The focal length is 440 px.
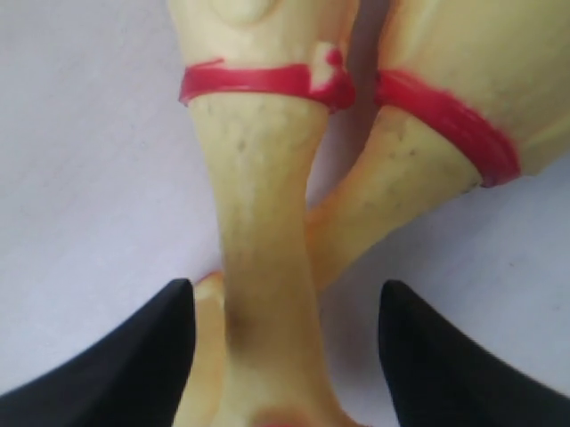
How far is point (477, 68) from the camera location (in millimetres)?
115

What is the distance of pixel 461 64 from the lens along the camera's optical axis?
11.6cm

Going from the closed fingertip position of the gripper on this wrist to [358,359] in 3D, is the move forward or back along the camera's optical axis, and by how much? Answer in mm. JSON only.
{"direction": "forward", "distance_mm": 61}

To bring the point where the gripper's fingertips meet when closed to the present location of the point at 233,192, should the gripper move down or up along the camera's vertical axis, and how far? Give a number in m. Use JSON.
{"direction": "up", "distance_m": 0.032}

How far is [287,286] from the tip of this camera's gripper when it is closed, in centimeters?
0.9

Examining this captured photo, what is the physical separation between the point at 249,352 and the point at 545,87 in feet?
0.337

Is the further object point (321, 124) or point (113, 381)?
point (321, 124)

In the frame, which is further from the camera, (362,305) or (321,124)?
(362,305)

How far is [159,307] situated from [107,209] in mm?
101

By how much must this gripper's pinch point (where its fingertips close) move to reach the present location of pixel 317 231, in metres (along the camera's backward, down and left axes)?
(-0.015, -0.020, -0.009)

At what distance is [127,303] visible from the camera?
0.187 metres

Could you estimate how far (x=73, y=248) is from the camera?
188 mm

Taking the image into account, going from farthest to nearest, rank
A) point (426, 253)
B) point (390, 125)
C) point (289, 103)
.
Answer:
point (426, 253) > point (390, 125) > point (289, 103)

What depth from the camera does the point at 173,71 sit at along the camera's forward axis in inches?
7.04

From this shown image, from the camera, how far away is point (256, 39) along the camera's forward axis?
3.97 inches

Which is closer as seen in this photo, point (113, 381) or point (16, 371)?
point (113, 381)

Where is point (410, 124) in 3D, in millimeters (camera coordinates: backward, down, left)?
(-123, -19, -35)

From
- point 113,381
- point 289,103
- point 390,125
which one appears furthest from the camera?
point 390,125

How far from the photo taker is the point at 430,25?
121 millimetres

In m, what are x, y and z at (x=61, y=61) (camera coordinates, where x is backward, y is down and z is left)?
(-0.182, -0.054, 0.092)

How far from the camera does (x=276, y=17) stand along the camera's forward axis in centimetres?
10.0

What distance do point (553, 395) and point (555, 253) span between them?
12.1cm

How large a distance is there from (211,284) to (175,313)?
46mm

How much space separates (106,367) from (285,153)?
0.062 meters

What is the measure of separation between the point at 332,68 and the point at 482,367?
0.238ft

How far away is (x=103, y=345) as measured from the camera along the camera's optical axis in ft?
0.271

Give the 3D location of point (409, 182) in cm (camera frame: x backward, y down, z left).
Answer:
(-12.6, -0.3, -3.6)
